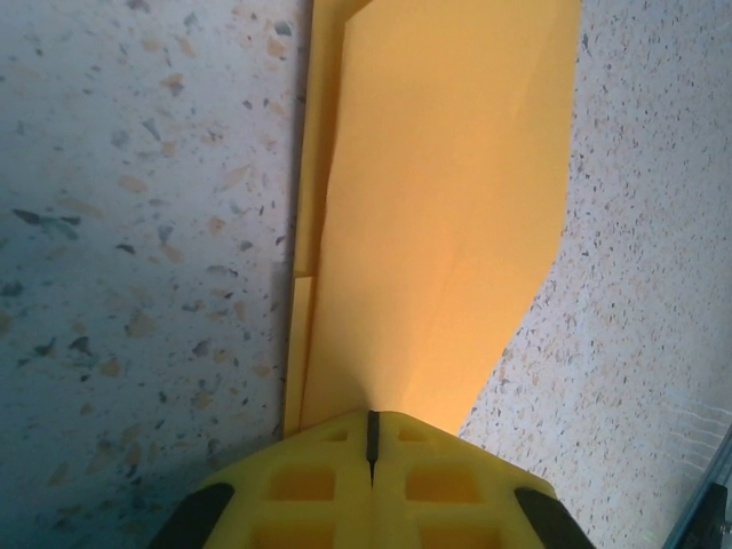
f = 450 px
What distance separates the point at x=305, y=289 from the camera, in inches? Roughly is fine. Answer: I'd estimate 3 inches.
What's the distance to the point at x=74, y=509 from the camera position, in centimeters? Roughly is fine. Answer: 6 centimeters, roughly.
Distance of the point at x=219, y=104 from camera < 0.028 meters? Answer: no
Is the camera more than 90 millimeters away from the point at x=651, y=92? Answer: yes
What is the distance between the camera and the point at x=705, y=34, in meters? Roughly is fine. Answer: Its depth is about 0.21 meters.
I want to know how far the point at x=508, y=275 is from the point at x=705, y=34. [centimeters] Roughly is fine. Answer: Approximately 19 centimeters.
